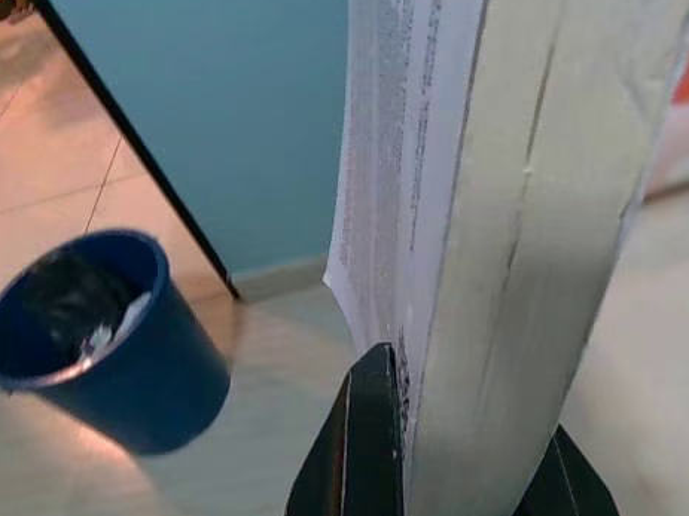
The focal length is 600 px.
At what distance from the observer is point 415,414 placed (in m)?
0.063

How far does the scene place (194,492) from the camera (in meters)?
1.020

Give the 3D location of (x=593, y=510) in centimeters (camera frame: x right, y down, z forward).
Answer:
(2.9, 2.9, 6.6)

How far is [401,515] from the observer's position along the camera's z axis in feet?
0.215

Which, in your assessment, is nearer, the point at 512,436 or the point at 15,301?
the point at 512,436

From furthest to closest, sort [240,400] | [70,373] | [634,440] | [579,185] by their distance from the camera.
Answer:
[240,400], [70,373], [634,440], [579,185]

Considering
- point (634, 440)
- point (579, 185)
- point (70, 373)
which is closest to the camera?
point (579, 185)

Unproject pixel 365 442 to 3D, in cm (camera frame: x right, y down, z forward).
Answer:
(0.3, 2.3, 7.4)

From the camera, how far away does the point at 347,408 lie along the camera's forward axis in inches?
3.15

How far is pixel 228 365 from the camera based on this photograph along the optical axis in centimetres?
117.2

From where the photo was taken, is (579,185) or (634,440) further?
(634,440)

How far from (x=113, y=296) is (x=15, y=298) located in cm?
13.4

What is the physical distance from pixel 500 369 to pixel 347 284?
0.484ft

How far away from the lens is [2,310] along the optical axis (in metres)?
0.894

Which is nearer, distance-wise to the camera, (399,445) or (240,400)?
(399,445)

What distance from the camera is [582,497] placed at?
0.223ft

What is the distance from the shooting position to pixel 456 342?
0.059 metres

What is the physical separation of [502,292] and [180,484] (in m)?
1.099

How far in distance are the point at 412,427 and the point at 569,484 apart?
0.071ft

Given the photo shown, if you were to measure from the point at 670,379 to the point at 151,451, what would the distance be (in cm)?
88.3

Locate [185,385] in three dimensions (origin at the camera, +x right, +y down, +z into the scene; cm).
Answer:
(-25.2, 20.4, 95.8)

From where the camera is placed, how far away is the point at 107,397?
0.868 m
